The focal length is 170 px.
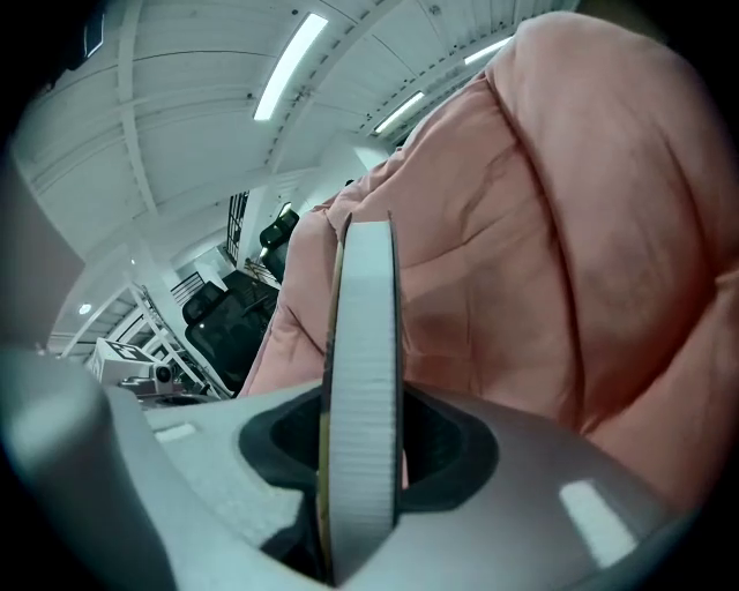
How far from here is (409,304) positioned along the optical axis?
0.27 meters

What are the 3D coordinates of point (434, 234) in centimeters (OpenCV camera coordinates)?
(8.3, -8.4, 21.7)

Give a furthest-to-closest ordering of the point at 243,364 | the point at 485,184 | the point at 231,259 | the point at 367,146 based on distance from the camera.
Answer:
1. the point at 231,259
2. the point at 367,146
3. the point at 243,364
4. the point at 485,184

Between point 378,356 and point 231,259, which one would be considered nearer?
point 378,356

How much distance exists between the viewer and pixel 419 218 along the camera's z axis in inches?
8.57

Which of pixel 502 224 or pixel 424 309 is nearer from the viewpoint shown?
pixel 502 224

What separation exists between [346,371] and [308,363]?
30.2 centimetres

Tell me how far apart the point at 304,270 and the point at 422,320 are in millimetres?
271

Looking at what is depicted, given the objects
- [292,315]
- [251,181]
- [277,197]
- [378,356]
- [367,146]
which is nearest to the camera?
[378,356]

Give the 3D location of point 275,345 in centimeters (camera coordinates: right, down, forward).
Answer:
(-20.7, 10.2, 34.2)

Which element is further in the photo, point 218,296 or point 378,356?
point 218,296

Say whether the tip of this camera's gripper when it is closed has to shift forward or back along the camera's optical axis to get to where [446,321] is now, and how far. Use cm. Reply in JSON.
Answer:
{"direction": "forward", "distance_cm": 11.2}

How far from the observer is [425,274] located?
24.8 centimetres

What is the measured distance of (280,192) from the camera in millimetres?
3652

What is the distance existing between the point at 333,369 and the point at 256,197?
4.67 metres

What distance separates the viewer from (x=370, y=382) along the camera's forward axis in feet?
0.22

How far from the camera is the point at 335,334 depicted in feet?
0.25

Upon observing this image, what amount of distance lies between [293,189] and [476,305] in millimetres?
5280

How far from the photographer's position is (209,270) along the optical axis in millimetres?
3360

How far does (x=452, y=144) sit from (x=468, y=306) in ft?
0.64

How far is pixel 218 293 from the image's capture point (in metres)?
1.04

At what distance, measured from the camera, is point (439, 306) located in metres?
0.23

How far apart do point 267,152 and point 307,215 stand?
3359 millimetres

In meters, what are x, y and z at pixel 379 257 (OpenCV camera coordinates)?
(0.004, -0.022, 0.094)

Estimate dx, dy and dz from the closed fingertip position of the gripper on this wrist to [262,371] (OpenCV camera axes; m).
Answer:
(-0.223, 0.101, 0.213)

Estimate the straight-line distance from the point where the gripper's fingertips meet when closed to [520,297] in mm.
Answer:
167

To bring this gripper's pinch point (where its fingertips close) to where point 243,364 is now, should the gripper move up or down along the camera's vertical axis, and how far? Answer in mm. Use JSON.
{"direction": "down", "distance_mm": 397}
